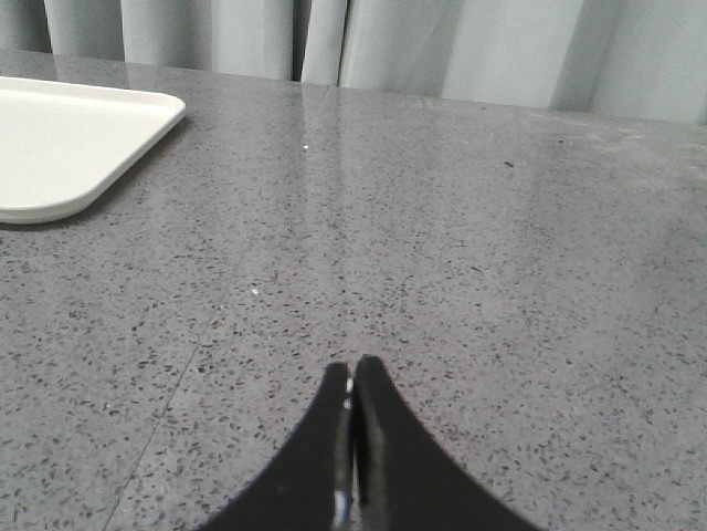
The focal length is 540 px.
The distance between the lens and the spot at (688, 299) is 29 centimetres.
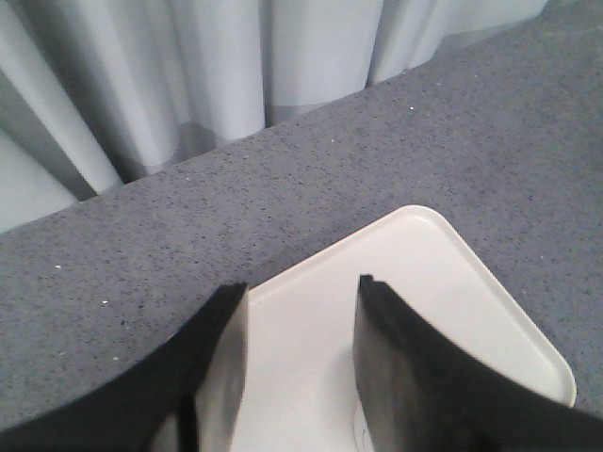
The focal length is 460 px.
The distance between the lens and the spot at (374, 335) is 10 centimetres.
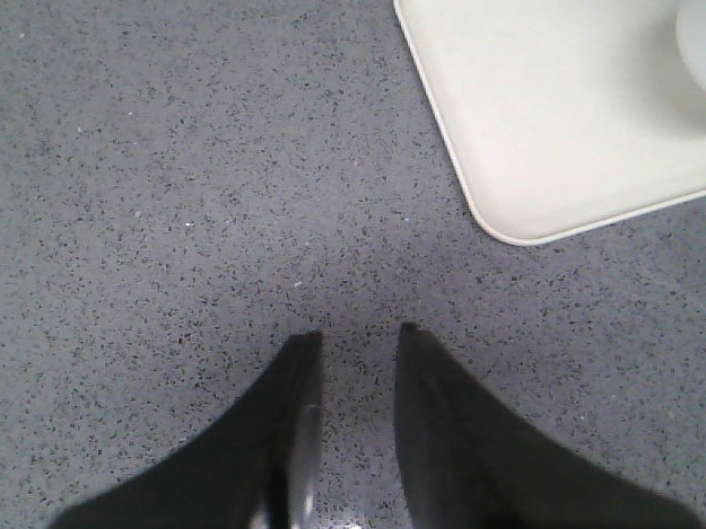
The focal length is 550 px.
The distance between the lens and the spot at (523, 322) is 33 centimetres.
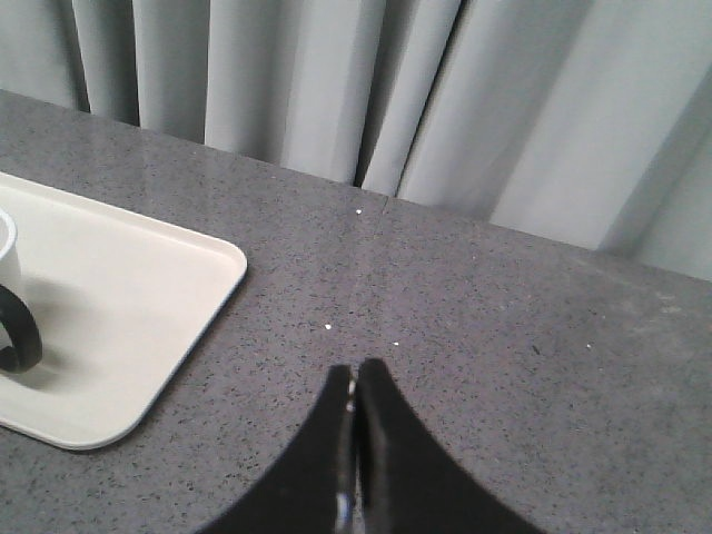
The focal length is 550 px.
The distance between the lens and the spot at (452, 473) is 7 centimetres.
